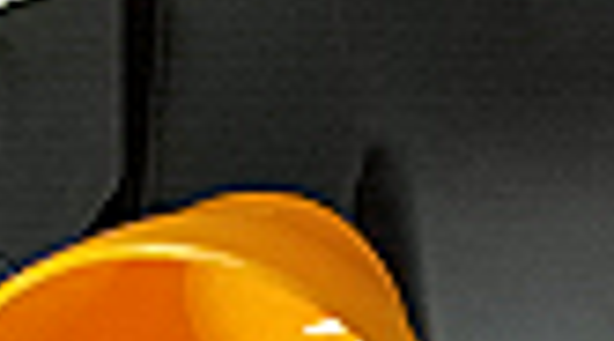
[INFO] spatial distance the point at (55, 18) to the point at (521, 137) (cm): 40.8
[INFO] range the point at (166, 240) to the point at (462, 315) (cm): 32.0
[INFO] estimated depth of the point at (343, 159) (cm): 47.3
[INFO] the point at (462, 315) depth value (cm): 40.7
[INFO] distance from the point at (343, 159) to the point at (181, 196) (cm): 14.6
[INFO] closest to lens, the point at (92, 33) or the point at (521, 137): point at (521, 137)
[INFO] the point at (181, 196) z distance from camera (cm): 53.8
[INFO] measured depth of the point at (55, 18) (cm): 57.9
